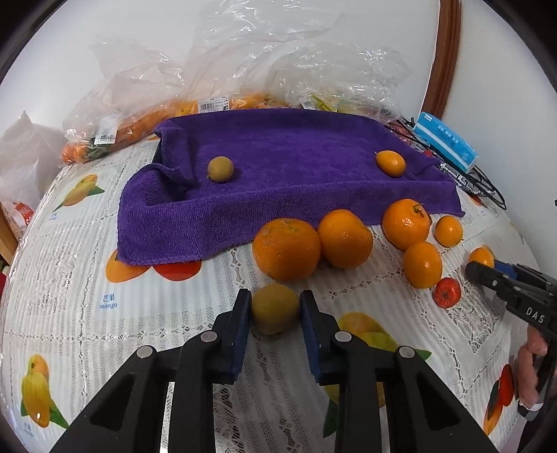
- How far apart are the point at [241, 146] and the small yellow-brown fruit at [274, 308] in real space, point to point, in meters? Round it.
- 0.22 meters
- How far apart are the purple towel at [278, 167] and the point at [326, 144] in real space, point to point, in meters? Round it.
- 0.11 meters
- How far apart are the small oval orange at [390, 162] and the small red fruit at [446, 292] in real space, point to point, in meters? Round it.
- 0.17 meters
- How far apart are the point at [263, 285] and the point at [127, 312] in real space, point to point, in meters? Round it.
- 0.09 meters
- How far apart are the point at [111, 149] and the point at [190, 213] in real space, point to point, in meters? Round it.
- 0.26 meters
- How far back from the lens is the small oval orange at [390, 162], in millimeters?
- 225 millimeters
